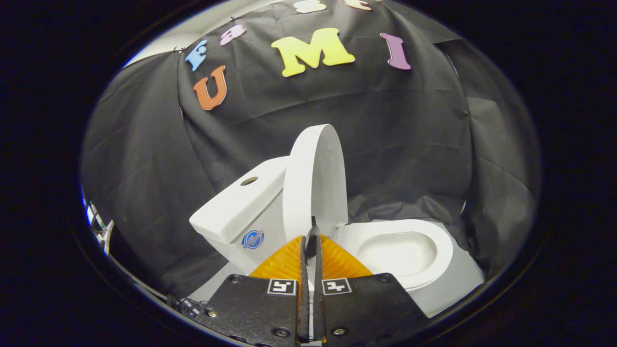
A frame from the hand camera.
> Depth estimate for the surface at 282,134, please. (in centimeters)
91.6cm
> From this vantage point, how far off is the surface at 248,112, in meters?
0.866m
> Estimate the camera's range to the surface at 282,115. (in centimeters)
84.6cm
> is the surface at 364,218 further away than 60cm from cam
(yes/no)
Yes
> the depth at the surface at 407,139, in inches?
30.1in
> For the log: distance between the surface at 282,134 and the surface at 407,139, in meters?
0.761m
